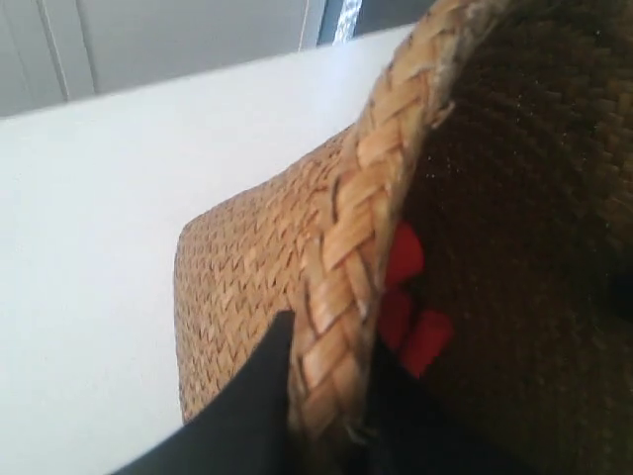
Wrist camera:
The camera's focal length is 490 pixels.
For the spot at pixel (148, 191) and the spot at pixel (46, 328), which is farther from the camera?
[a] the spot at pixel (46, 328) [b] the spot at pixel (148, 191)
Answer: b
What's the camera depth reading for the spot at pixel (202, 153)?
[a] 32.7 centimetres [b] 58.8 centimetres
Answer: b
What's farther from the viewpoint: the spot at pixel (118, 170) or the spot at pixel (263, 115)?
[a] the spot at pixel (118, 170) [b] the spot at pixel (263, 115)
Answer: b
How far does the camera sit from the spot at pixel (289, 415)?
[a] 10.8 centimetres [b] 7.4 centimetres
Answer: b
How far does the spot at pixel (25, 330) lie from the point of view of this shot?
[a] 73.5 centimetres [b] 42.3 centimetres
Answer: b
